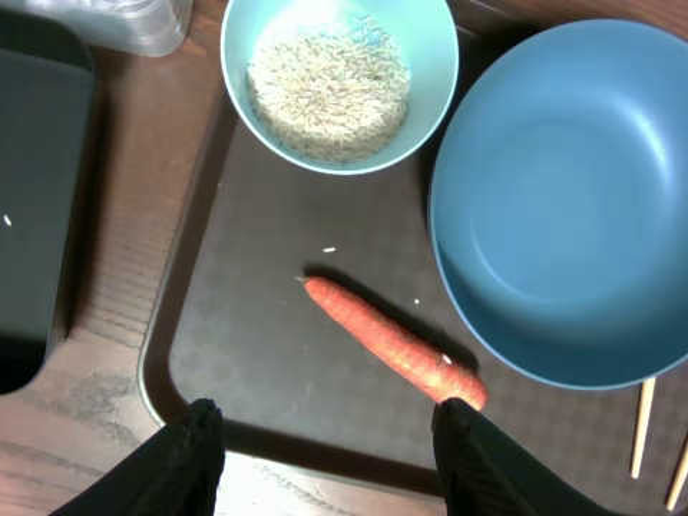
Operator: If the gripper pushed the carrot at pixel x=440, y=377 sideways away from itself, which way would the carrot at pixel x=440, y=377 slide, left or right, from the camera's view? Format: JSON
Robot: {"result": "right"}
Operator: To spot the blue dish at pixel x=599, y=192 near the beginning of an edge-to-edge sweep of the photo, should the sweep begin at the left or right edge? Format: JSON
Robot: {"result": "right"}
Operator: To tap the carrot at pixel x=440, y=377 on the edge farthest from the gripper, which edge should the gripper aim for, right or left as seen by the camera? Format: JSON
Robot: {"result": "right"}
